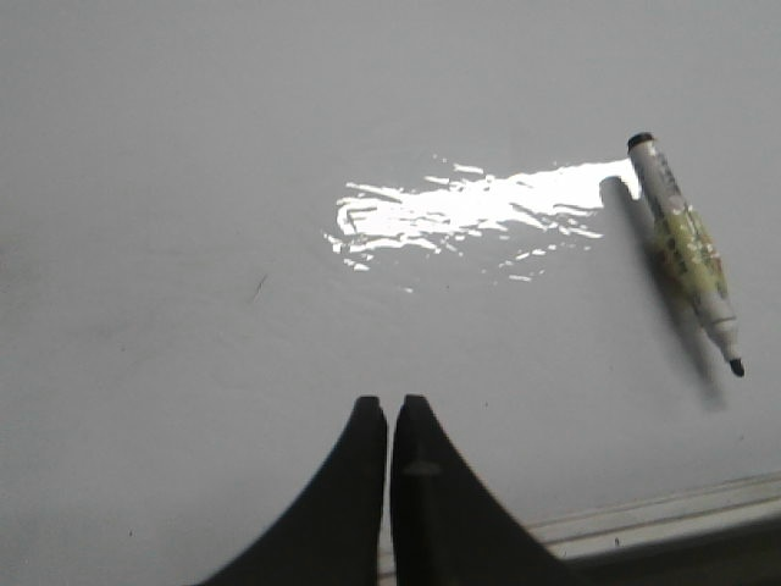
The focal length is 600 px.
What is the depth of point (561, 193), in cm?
32.5
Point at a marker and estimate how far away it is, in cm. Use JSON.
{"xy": [690, 256], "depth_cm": 28.2}
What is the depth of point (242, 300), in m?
0.289
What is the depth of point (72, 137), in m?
0.322
